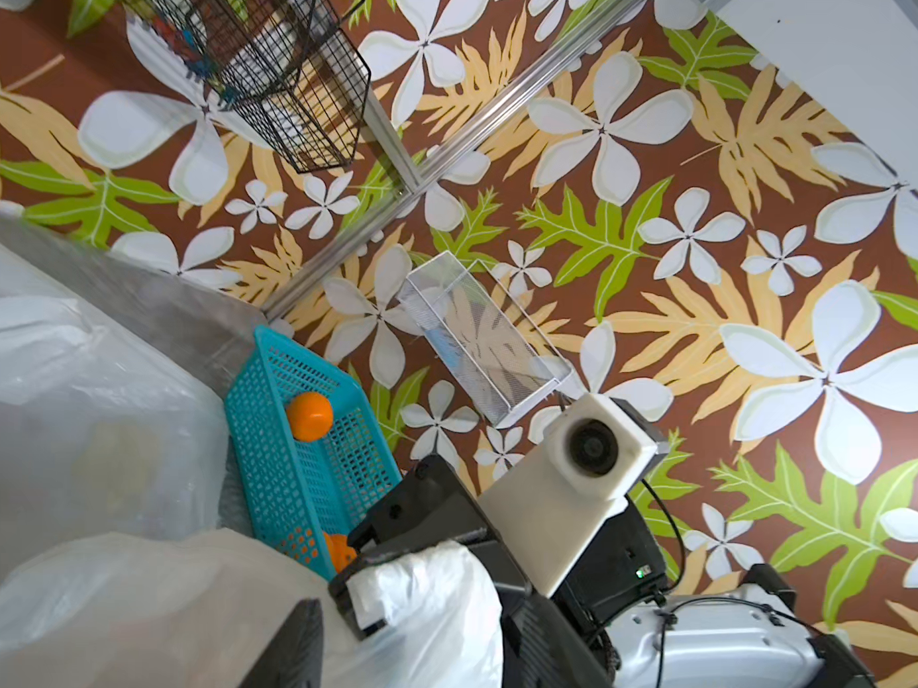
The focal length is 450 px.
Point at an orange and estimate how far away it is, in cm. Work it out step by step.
Pixel: (312, 406)
Endpoints: (304, 392), (317, 440)
Size in pixels = √((317 − 304)² + (440 − 392)²) = 50 px
Actual size ≈ 7.2 cm
Depth = focal length × actual size ÷ size in pixels = 450 × 7.2 ÷ 50 = 64.8 cm
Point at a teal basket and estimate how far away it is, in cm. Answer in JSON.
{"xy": [303, 503], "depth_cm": 45.7}
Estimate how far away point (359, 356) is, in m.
0.883
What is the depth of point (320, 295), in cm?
92.7
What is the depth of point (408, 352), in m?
0.850
